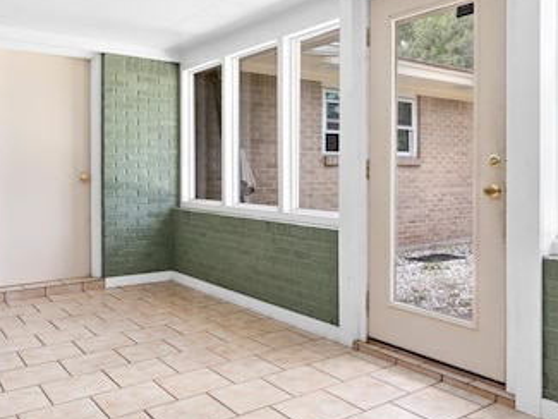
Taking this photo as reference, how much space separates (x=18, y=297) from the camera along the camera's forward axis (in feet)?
16.5

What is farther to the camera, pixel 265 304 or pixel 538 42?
pixel 265 304

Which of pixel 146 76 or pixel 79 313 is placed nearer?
pixel 79 313

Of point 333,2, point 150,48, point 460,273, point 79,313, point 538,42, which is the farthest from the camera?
point 150,48

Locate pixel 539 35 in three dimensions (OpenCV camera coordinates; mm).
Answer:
(1201, -801, 2408)

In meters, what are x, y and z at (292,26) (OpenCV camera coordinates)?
(0.11, -1.40, 4.15)

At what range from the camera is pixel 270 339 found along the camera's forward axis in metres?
3.81

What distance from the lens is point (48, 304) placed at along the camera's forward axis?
4860 mm

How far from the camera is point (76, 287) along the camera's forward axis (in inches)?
208

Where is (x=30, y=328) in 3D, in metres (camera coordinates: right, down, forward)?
(-1.79, 0.86, 4.14)

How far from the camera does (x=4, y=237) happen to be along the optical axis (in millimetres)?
5138

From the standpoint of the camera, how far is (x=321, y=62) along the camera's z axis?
4271 mm

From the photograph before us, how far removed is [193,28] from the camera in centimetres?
481

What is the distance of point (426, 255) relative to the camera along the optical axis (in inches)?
127

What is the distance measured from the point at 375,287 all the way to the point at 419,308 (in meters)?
0.36

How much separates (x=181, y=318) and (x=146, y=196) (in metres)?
1.71

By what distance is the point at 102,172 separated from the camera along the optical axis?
539 centimetres

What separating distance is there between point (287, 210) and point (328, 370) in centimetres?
143

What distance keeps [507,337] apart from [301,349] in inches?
54.0

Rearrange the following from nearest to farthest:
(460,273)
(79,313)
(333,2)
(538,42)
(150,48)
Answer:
1. (538,42)
2. (460,273)
3. (333,2)
4. (79,313)
5. (150,48)

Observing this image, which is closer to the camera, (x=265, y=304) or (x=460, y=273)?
(x=460, y=273)

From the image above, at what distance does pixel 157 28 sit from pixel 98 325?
2.55 metres

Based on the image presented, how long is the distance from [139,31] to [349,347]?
3.33m
